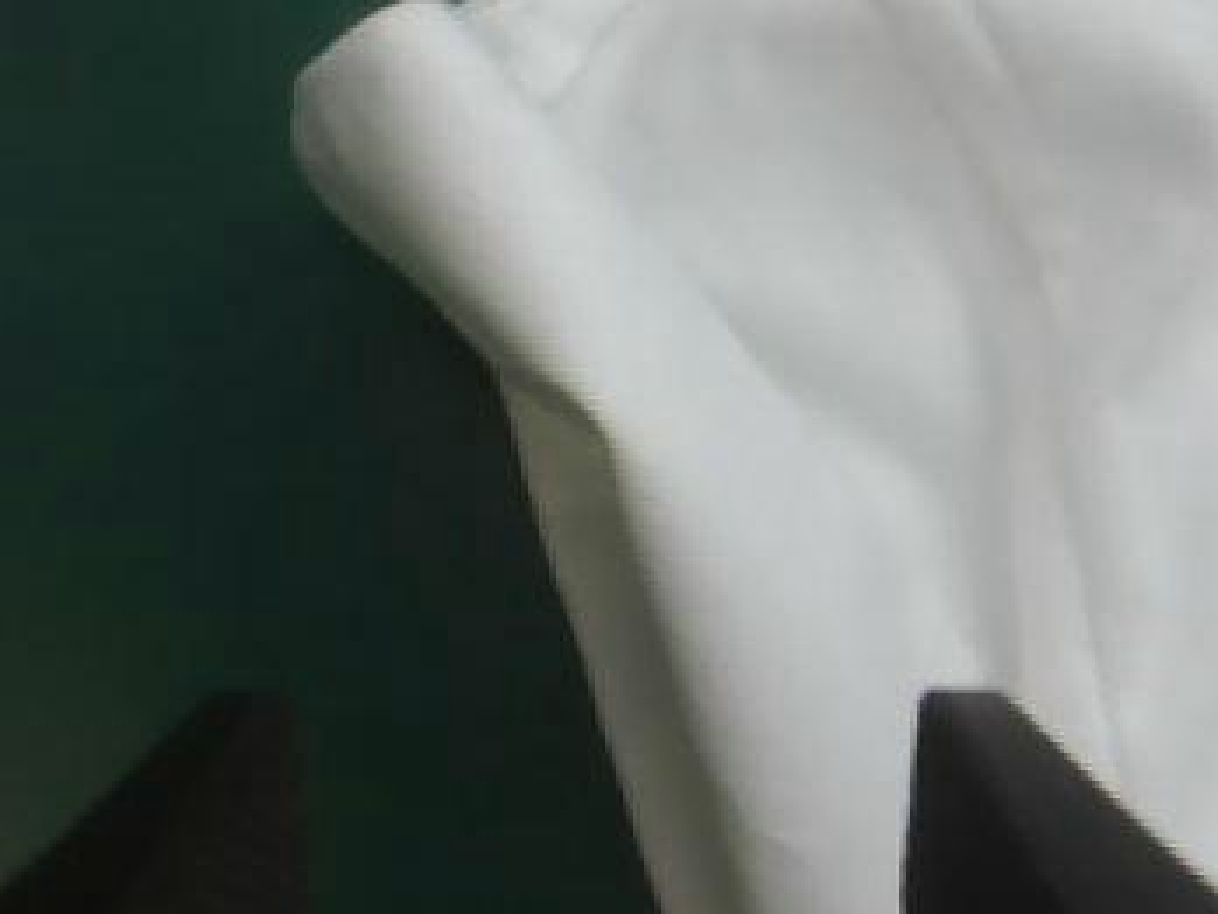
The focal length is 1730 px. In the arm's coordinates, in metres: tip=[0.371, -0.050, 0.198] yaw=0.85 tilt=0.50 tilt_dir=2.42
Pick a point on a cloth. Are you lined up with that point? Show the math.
Cloth: pixel (1100, 250)
Spot straight below the gripper: (619, 712)
Gap right in the picture ≈ 0.065 m
Gap up in the picture ≈ 0.058 m
Picture right, in the arm's axes = (cos(yaw), sin(yaw)) = (cos(0.85), sin(0.85)) = (0.660, 0.751)
Picture up, in the arm's axes = (-sin(yaw), cos(yaw)) = (-0.751, 0.660)
Move = gap right * picture right + gap up * picture up = 0.065 * (0.660, 0.751) + 0.058 * (-0.751, 0.660) = (-0.001, 0.087) m
Target = tip + move = (0.371, -0.050) + (-0.001, 0.087) = (0.370, 0.037) m
Distance to move = sqrt((-0.001)^2 + 0.087^2) = 0.087 m
Lined up (within 0.02 m)? 0.087 >= 0.02, so no
